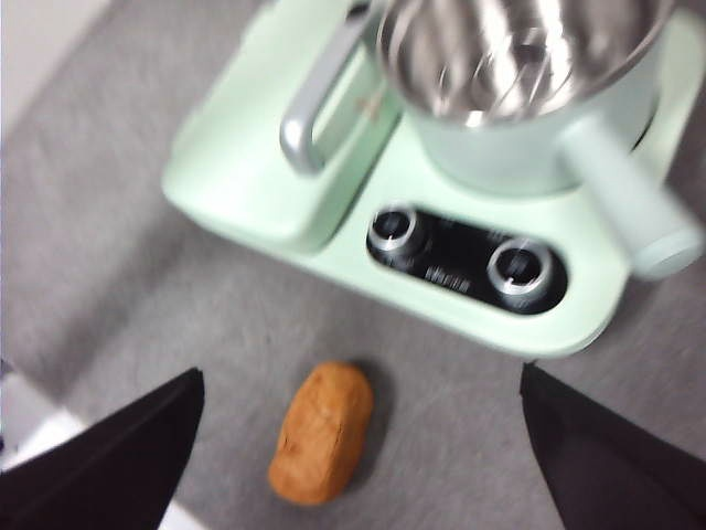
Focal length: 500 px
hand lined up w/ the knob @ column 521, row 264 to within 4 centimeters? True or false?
False

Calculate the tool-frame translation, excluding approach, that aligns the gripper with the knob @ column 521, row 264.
Right 9.0 centimeters; down 3.1 centimeters

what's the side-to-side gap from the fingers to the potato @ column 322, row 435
Left 2.6 centimeters

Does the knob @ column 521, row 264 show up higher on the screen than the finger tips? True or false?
True

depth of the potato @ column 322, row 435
About 31.6 centimeters

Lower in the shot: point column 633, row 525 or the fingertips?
Point column 633, row 525

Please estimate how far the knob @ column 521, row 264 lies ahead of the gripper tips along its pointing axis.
About 16.0 centimeters

